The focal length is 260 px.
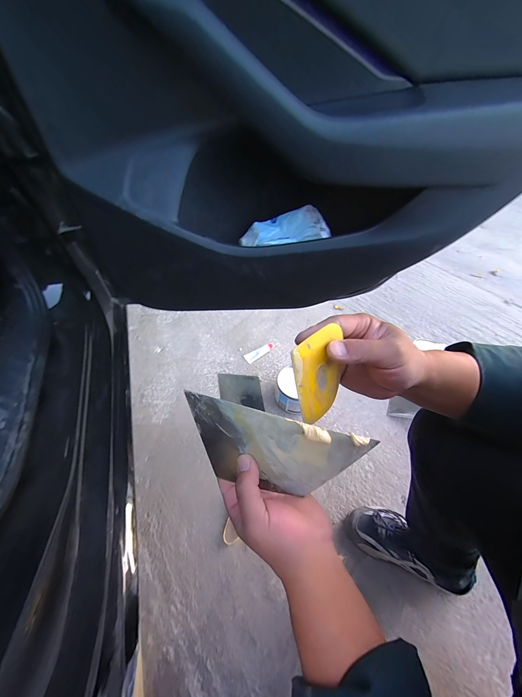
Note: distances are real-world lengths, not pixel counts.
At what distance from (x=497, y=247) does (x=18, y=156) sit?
103.10 inches

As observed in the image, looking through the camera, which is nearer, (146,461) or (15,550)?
(15,550)

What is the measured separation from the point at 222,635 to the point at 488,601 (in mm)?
597

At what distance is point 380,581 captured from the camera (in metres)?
0.600

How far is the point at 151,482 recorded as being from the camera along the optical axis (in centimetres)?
73.0

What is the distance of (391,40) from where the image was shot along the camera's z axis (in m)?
0.304

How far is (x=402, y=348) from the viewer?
0.241 metres

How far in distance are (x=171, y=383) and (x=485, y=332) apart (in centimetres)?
144.2

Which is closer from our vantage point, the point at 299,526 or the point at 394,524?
the point at 299,526

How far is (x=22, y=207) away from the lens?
49.3 cm

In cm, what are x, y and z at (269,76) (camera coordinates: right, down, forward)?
(0.9, -28.2, 27.0)

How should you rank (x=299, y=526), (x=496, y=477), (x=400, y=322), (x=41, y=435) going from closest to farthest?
(x=299, y=526) → (x=496, y=477) → (x=41, y=435) → (x=400, y=322)

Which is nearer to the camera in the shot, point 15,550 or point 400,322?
point 15,550

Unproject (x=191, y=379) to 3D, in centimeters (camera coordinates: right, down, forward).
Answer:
(-25.8, 11.6, 97.2)

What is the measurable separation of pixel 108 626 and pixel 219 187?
58.5 centimetres

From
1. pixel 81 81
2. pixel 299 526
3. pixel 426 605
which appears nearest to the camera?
pixel 299 526

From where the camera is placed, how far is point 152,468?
0.752m

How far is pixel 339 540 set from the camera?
64.9cm

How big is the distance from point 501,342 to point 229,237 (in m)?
1.416

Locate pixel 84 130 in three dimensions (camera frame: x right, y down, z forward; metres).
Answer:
(-0.224, -0.276, 0.329)

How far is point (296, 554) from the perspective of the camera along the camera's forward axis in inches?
8.97

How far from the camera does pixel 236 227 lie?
1.516 ft

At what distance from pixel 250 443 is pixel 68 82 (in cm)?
45.6
